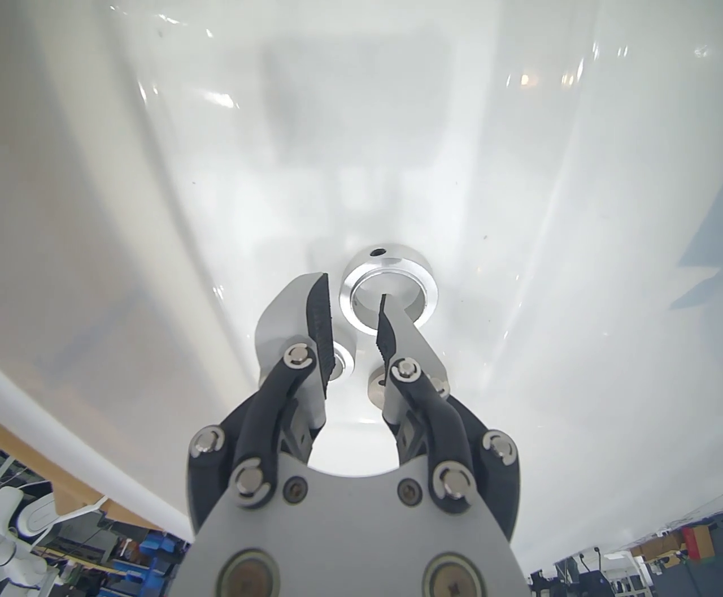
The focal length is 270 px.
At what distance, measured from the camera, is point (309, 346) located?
0.310 feet

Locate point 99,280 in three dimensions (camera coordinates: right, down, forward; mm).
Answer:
(-129, -11, 131)

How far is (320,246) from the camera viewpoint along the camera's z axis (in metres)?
0.136

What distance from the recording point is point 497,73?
91 mm

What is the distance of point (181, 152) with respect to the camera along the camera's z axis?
0.370ft

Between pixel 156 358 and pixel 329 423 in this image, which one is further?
pixel 329 423

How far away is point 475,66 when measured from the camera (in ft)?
0.297

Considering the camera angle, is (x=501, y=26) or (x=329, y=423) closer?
(x=501, y=26)

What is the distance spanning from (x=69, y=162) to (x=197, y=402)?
0.540ft

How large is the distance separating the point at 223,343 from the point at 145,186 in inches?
4.05

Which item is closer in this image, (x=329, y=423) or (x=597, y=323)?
(x=597, y=323)

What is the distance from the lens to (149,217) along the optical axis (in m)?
0.131

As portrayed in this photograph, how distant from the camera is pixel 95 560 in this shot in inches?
101.63

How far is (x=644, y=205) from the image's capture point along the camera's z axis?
108 mm

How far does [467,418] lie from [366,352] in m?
0.102

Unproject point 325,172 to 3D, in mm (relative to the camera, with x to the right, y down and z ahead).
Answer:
(-12, -56, 115)

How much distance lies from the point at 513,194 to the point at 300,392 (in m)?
0.118

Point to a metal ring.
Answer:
(407, 261)
